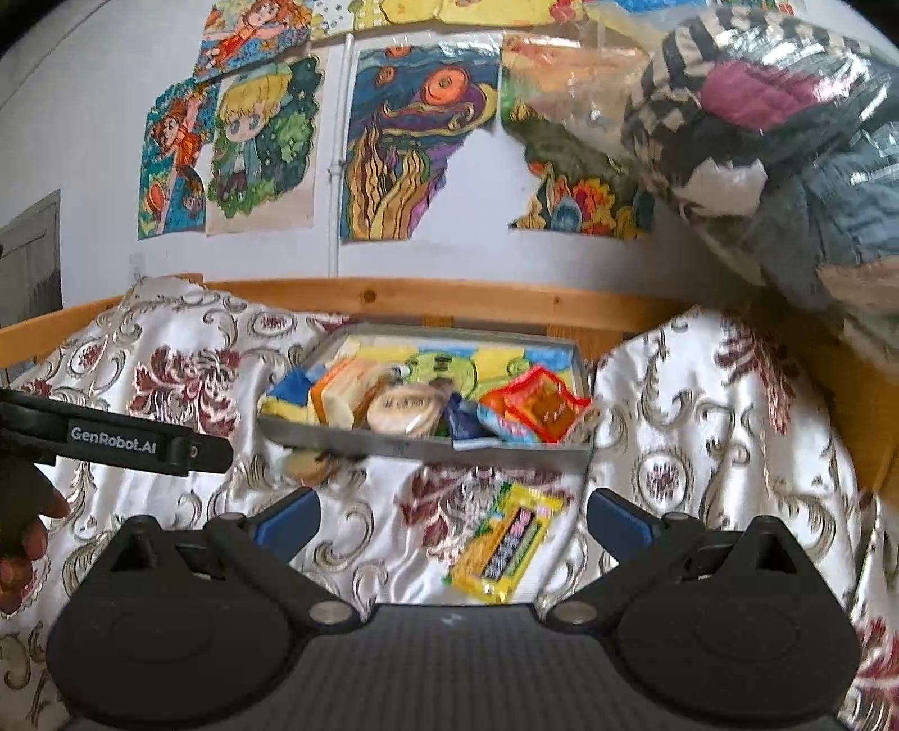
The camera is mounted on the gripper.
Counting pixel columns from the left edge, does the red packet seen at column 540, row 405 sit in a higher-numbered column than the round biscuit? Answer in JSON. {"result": "yes"}
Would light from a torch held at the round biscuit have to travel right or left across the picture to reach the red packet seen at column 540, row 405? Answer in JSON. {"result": "right"}
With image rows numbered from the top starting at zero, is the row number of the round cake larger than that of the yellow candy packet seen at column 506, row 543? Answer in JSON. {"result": "no"}
